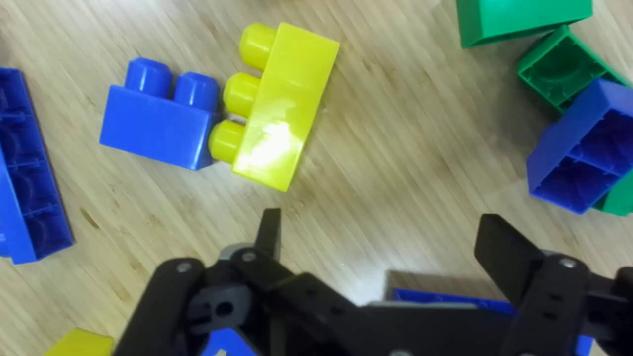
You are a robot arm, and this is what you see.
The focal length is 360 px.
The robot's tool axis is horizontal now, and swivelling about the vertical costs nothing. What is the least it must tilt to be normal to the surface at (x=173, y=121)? 88 deg
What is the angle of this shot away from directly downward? 11 deg
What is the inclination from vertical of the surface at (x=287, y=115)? 88 deg
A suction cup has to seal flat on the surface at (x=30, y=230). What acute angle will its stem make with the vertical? 77 deg
